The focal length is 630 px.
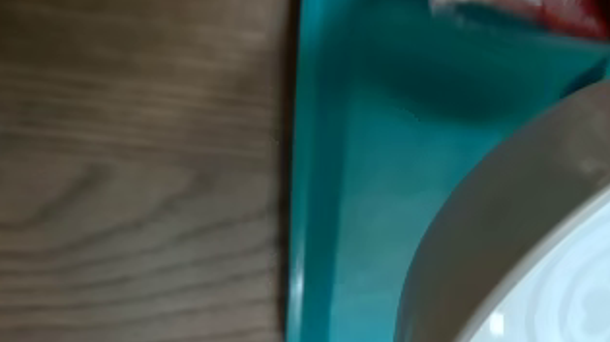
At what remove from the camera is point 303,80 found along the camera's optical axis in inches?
6.67

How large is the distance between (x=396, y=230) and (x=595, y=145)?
0.123 metres

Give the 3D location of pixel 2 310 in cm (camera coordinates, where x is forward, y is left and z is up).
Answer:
(20.6, 9.2, -4.3)

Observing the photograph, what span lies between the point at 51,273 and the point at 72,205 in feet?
0.081

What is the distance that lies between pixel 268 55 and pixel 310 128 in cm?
2.3

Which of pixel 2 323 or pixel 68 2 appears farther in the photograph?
pixel 2 323

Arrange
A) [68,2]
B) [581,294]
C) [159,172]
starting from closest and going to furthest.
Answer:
1. [581,294]
2. [68,2]
3. [159,172]

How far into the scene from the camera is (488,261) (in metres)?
0.080

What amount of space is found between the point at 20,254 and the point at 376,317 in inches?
4.46

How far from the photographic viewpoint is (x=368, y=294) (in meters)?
0.211

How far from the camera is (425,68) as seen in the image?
18.0cm

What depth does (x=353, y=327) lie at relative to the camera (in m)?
0.217

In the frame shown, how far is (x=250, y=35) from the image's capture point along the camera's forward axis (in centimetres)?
17.6

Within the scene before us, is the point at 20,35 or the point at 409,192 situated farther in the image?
the point at 409,192

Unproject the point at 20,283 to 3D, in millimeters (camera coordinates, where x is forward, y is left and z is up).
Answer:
(203, 85, -34)

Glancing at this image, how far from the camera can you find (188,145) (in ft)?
0.615

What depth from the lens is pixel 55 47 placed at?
174 mm

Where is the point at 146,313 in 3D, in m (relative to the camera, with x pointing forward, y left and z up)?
(0.210, 0.050, -0.047)

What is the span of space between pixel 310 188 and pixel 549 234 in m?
0.120

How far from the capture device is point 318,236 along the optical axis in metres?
0.198

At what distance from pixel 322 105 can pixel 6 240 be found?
0.101 meters

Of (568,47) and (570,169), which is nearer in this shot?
(570,169)

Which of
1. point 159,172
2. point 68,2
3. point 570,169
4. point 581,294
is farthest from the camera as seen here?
point 159,172
